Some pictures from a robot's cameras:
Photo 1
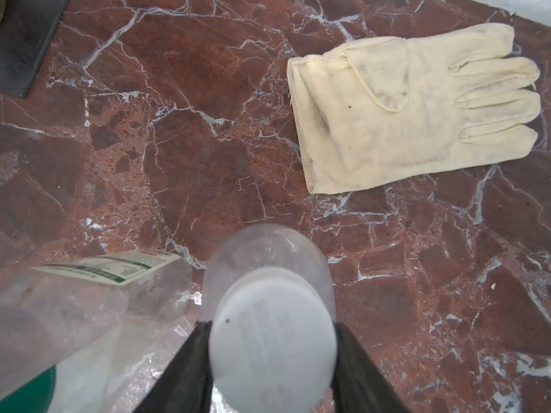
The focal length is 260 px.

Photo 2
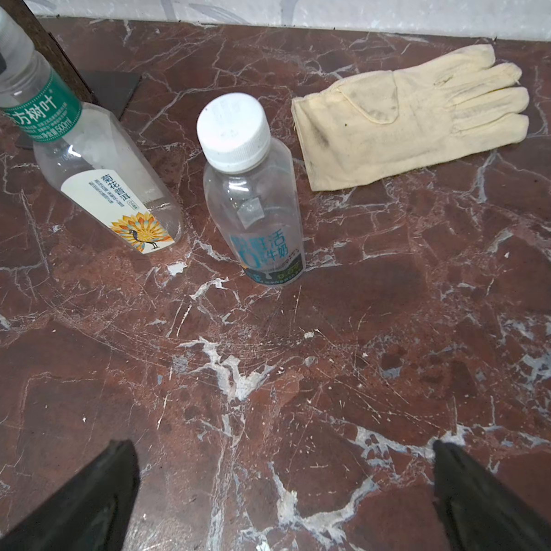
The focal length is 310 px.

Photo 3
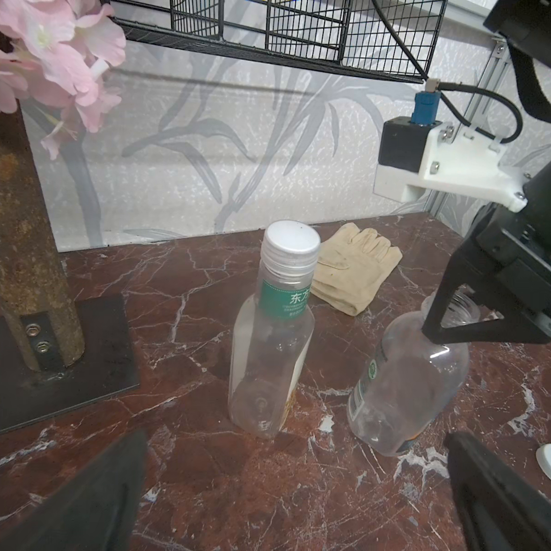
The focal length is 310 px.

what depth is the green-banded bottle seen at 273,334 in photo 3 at 9.2 inches.
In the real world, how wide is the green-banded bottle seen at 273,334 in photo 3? 2.4 inches.
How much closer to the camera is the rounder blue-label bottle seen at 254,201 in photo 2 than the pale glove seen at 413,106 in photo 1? 2.5 inches.
